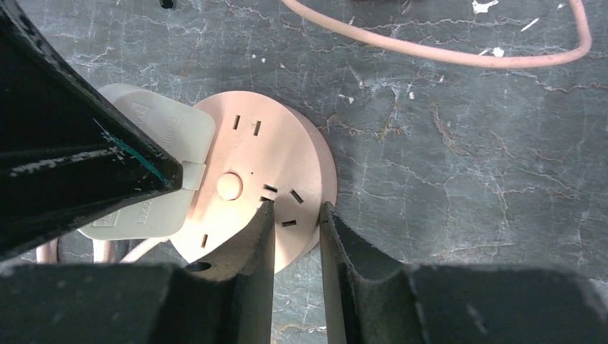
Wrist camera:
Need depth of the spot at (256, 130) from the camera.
15.5 cm
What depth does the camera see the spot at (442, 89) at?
15.4 cm
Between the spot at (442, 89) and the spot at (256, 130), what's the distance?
9.5 cm
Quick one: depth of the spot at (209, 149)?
15.9 cm
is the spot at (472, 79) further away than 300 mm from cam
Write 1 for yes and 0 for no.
0
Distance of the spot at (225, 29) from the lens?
19.8 cm
